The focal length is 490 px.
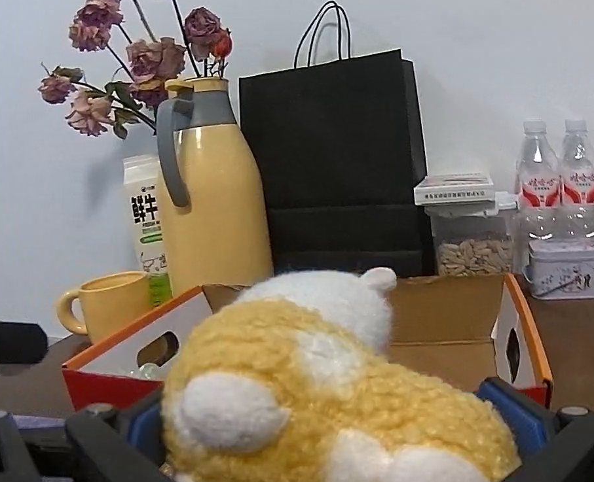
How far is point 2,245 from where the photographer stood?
45.11 inches

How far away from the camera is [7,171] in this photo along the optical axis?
1085 millimetres

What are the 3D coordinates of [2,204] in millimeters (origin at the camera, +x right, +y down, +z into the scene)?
(-781, -106, 1116)

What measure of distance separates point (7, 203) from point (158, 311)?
92.1cm

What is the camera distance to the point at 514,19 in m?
0.612

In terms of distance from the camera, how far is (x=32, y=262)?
3.616ft

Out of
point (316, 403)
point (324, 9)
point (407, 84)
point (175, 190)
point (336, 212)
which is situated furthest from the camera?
point (324, 9)

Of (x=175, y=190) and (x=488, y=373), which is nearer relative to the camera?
(x=488, y=373)

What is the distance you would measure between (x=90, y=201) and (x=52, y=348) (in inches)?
18.48

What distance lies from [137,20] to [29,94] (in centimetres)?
37.1

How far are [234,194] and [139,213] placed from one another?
20.5 centimetres

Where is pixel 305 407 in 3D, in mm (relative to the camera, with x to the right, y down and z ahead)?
(1, 31, 88)

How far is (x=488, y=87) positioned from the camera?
649 mm

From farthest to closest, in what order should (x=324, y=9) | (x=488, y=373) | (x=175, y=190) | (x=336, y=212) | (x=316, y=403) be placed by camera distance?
(x=324, y=9)
(x=336, y=212)
(x=175, y=190)
(x=488, y=373)
(x=316, y=403)

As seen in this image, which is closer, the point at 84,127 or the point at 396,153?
the point at 396,153

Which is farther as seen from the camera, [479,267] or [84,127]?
[84,127]

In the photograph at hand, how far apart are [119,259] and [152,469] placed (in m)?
0.972

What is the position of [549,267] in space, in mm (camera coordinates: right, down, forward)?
(305, 29, 536)

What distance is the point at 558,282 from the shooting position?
0.532 m

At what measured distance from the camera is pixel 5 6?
100.6 cm

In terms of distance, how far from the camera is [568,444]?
7.0cm

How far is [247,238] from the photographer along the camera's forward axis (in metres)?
0.593

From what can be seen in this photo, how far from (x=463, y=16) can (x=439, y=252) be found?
359 mm
